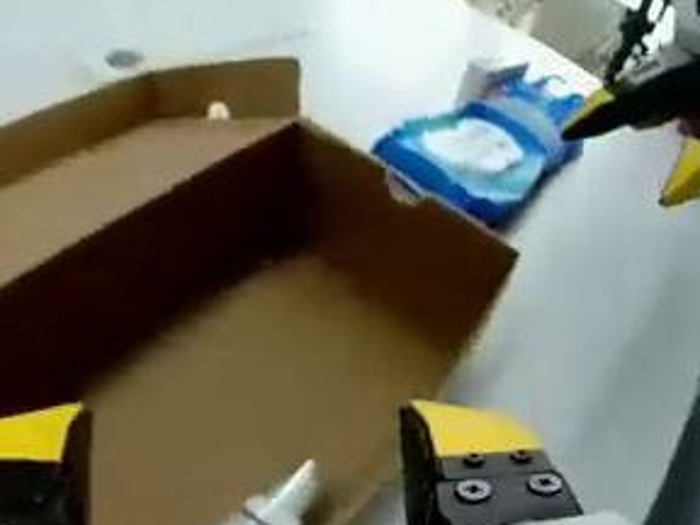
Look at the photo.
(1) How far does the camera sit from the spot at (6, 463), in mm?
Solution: About 73 millimeters.
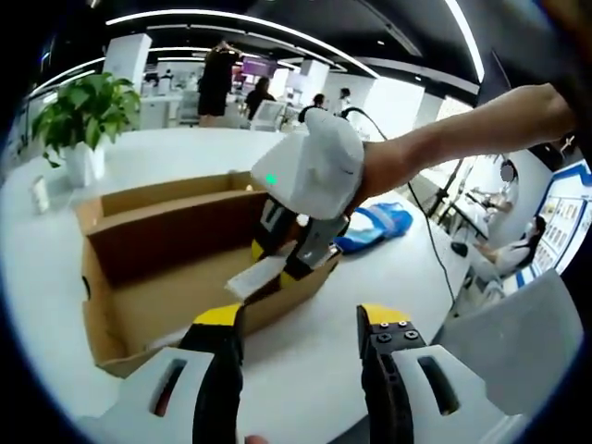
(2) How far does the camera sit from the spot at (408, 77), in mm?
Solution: About 3492 millimeters.
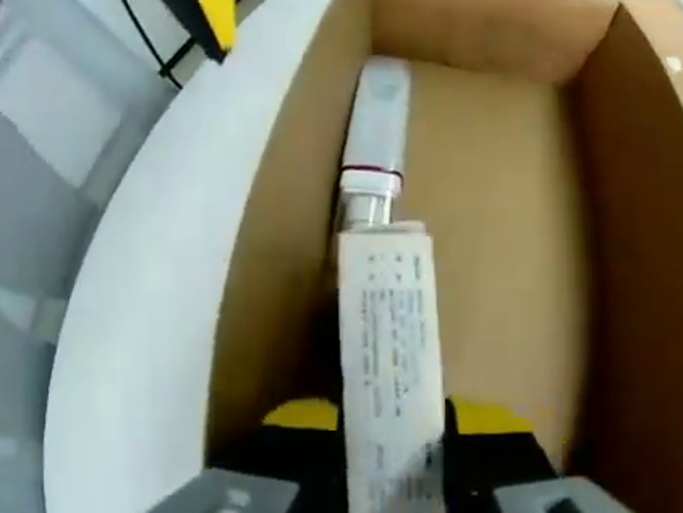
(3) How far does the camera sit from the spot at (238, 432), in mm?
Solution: About 86 millimeters.
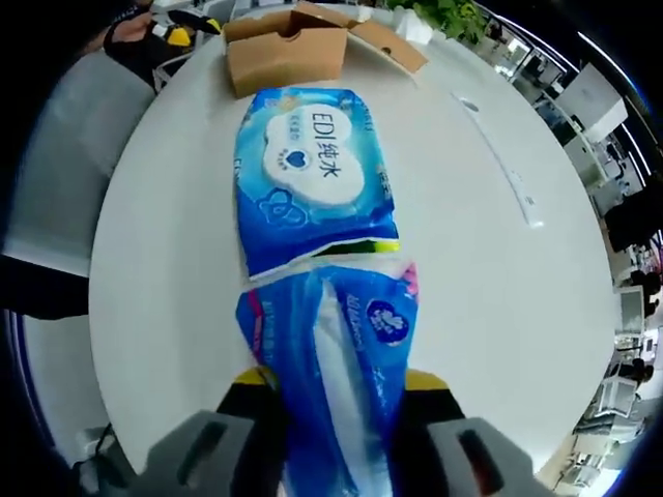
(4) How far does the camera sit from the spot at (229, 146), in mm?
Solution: About 182 millimeters.
